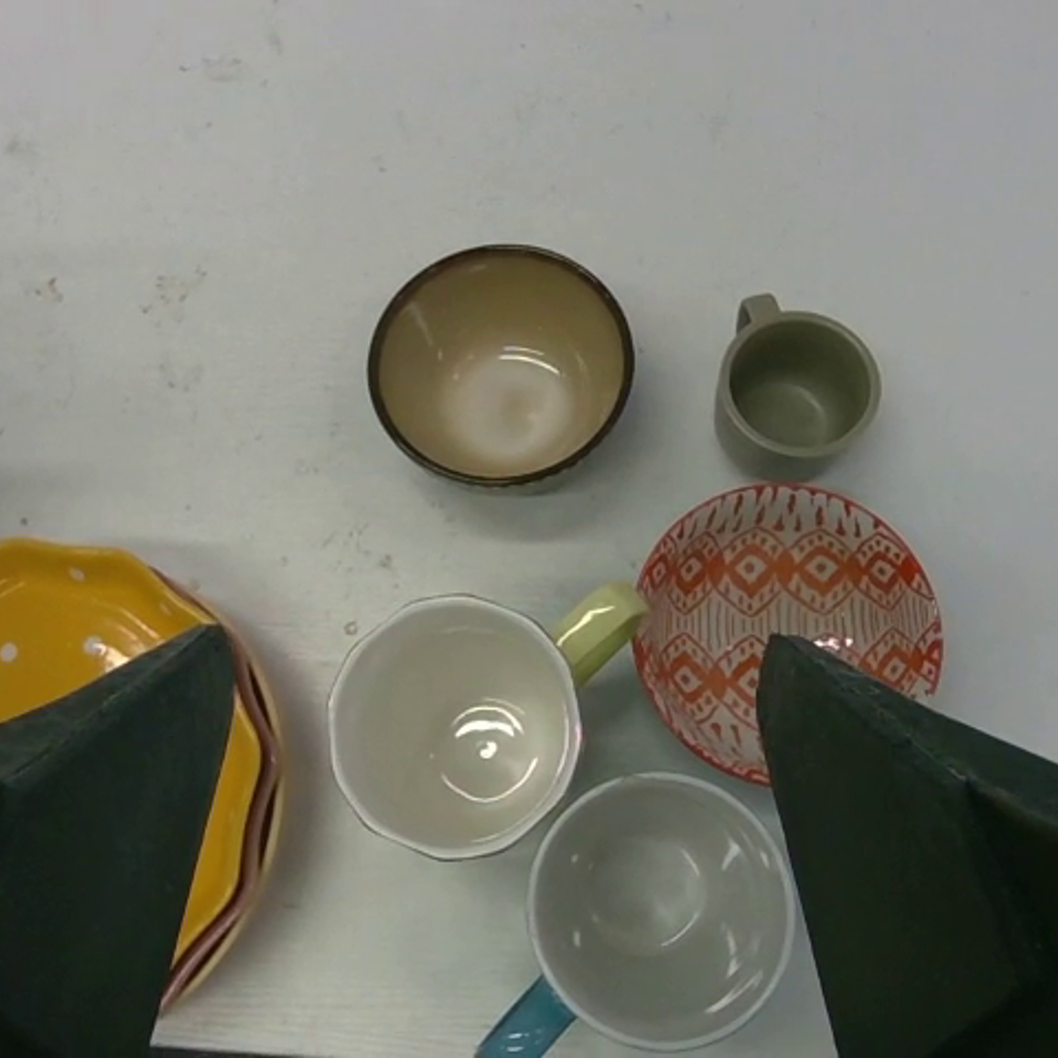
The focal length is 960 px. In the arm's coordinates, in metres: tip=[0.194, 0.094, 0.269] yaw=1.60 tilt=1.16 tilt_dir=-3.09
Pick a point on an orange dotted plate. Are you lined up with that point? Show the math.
Orange dotted plate: at (7, 627)
Spot straight below the gripper: (536, 736)
Gap right in the picture ≈ -0.218 m
Gap up in the picture ≈ 0.048 m
Picture right, in the arm's axes = (cos(yaw), sin(yaw)) = (cos(1.60), sin(1.60)) = (-0.029, 1.000)
Picture up, in the arm's axes = (-sin(yaw), cos(yaw)) = (-1.000, -0.029)
Move = gap right × picture right + gap up × picture up = -0.218 × (-0.029, 1.000) + 0.048 × (-1.000, -0.029) = (-0.042, -0.219) m
New position = tip + move = (0.194, 0.094) + (-0.042, -0.219) = (0.152, -0.125) m
Length of the move = √((-0.042)² + (-0.219)²) = 0.223 m
Lined up (within 0.02 m)? 0.223 ≥ 0.02, so no
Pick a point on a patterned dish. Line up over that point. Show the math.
Patterned dish: at (781, 560)
Spot straight below the gripper: (536, 736)
Gap right in the picture ≈ 0.104 m
Gap up in the picture ≈ 0.077 m
Picture right, in the arm's axes = (cos(yaw), sin(yaw)) = (cos(1.60), sin(1.60)) = (-0.029, 1.000)
Picture up, in the arm's axes = (-sin(yaw), cos(yaw)) = (-1.000, -0.029)
Move = gap right × picture right + gap up × picture up = 0.104 × (-0.029, 1.000) + 0.077 × (-1.000, -0.029) = (-0.080, 0.102) m
New position = tip + move = (0.194, 0.094) + (-0.080, 0.102) = (0.114, 0.196) m
Length of the move = √((-0.080)² + 0.102²) = 0.130 m
Lined up before moving (within 0.02 m)? 0.130 ≥ 0.02, so no
